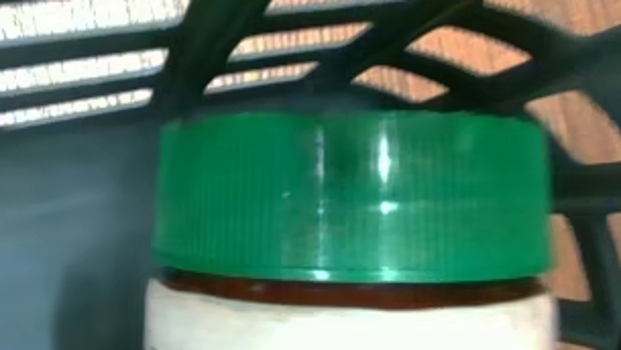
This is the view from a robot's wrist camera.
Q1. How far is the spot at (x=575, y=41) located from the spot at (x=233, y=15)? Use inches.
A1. I get 2.1 inches.

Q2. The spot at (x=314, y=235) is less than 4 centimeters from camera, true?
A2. nope

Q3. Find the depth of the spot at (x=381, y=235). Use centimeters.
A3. It's roughly 8.0 centimeters from the lens.

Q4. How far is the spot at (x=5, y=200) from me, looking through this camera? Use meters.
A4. Approximately 0.125 meters.

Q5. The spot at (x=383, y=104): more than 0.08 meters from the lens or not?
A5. yep

